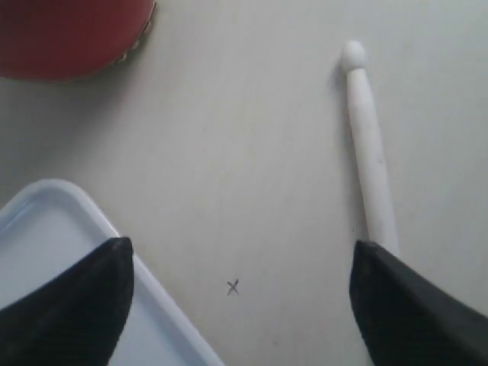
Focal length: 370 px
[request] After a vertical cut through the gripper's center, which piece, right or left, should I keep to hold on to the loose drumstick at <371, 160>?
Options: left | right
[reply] right
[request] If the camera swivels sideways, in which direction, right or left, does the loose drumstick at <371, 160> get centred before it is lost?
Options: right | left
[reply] right
